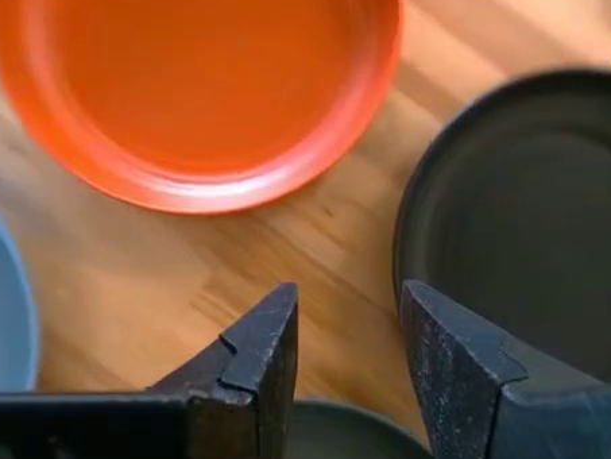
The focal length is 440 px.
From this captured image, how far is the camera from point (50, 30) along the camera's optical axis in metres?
0.222

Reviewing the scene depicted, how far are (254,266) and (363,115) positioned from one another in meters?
0.098

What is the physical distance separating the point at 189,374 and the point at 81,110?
20.6 centimetres

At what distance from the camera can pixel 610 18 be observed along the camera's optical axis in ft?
0.803

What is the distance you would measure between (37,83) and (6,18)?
1.28 inches

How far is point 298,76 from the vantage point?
233 mm

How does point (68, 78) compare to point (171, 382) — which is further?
point (68, 78)

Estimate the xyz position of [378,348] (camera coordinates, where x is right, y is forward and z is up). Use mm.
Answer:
(40, 241, -66)

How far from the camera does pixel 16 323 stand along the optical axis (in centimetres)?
22.5

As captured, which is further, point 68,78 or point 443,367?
point 68,78

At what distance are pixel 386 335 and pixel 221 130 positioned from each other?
0.142 metres

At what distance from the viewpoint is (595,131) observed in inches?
9.25

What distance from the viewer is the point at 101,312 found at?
0.236m

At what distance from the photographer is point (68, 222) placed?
23.6 cm

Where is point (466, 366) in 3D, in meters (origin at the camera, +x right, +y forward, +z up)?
(0.026, 0.071, -0.022)

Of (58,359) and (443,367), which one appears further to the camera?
(58,359)

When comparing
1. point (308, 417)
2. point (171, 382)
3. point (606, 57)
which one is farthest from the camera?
point (606, 57)

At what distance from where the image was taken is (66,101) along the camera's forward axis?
0.221m

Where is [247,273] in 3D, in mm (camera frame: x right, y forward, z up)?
(-31, 239, -24)

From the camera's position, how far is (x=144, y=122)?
23.0cm

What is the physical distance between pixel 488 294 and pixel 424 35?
14.8 centimetres

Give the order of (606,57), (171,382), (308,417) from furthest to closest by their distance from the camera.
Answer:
(606,57) > (308,417) > (171,382)

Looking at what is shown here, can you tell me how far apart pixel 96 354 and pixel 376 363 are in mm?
152
